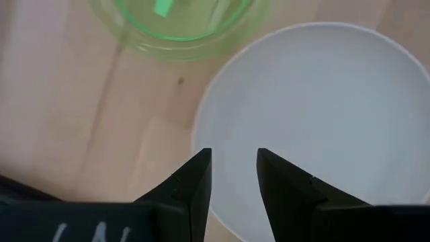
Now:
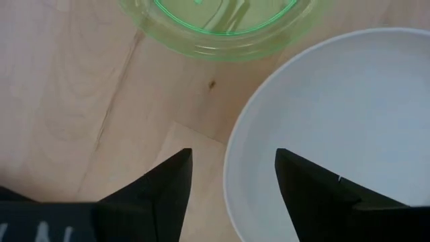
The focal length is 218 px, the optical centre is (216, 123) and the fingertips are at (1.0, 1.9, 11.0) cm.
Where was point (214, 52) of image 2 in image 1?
[181, 54]
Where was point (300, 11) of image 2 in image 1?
[245, 12]
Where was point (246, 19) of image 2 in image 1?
[202, 27]
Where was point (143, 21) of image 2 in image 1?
[122, 37]
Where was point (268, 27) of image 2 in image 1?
[221, 30]
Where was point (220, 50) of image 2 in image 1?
[185, 53]
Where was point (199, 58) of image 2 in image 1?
[169, 60]
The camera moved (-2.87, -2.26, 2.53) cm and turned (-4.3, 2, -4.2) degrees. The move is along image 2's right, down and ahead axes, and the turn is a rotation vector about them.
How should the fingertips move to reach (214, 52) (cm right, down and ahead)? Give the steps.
In image 1: (181, 54)
Lens distortion: small
Without the rotation = (181, 54) rotated by (4.3, -2, 4.2) degrees = (178, 32)
Disparity in x = 178 - 214 = -36 px
Pixels from centre = 178 - 216 = -38 px
Depth = (focal length * move right - pixels from centre * move ahead) / disparity = (218 * (-2.87) - (-38) * 2.53) / (-36) = (-625.66 - (-96.14)) / (-36) = -529.52 / (-36) = 14.7 cm
Right of the camera = (x - centre x) * depth / focal length = (214 - 216) * 14.7 / 218 = -0.1 cm
Down from the camera = (y - centre y) * depth / focal length = (52 - 123) * 14.7 / 218 = -4.8 cm
Offset = (right, down, depth) - fingertips = (-0.1, -4.8, 14.7) - (1.0, 1.9, 11.0) = (-1.1, -6.7, 3.7) cm
Between the fingers? no
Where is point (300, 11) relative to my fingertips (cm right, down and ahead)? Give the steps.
In image 1: (245, 12)
Lens distortion: small
Without the rotation = (245, 12) rotated by (4.3, -2, 4.2) degrees = (247, -7)
Disparity in x = 247 - 300 = -53 px
Pixels from centre = 247 - 216 = 31 px
Depth = (focal length * move right - pixels from centre * move ahead) / disparity = (218 * (-2.87) - 31 * 2.53) / (-53) = (-625.66 - 78.43) / (-53) = -704.09 / (-53) = 13.3 cm
Right of the camera = (x - centre x) * depth / focal length = (300 - 216) * 13.3 / 218 = 5.1 cm
Down from the camera = (y - centre y) * depth / focal length = (11 - 123) * 13.3 / 218 = -6.8 cm
Offset = (right, down, depth) - fingertips = (5.1, -6.8, 13.3) - (1.0, 1.9, 11.0) = (4.1, -8.7, 2.3) cm
Between the fingers? no
